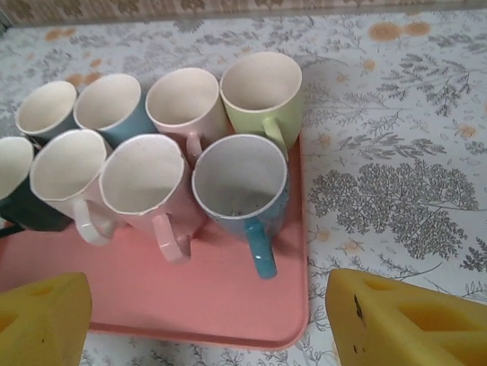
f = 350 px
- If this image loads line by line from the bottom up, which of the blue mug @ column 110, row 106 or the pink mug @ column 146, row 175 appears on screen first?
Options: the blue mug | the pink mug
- the pink mug
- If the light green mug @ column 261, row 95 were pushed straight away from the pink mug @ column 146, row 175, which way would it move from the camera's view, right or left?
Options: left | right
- right
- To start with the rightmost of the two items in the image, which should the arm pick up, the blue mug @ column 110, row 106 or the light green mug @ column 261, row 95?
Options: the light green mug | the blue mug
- the light green mug
